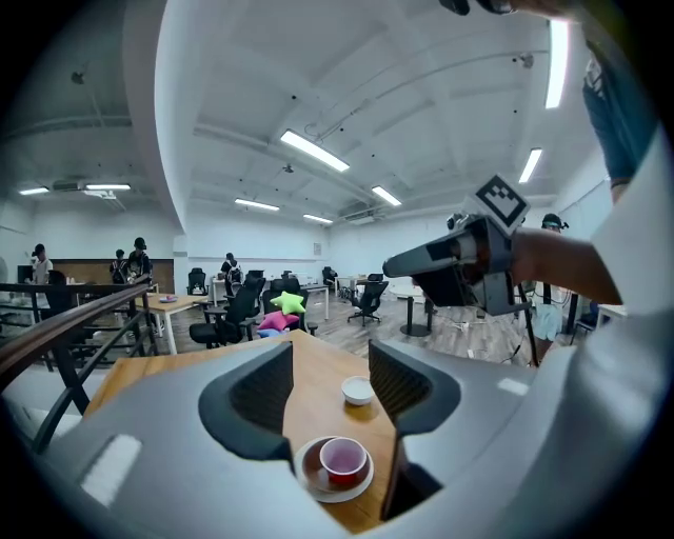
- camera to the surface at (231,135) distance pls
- 2.02 metres
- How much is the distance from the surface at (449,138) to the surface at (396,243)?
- 3.52 metres
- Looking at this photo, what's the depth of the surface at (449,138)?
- 2.32 metres
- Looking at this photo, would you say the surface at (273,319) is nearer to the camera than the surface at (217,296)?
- yes
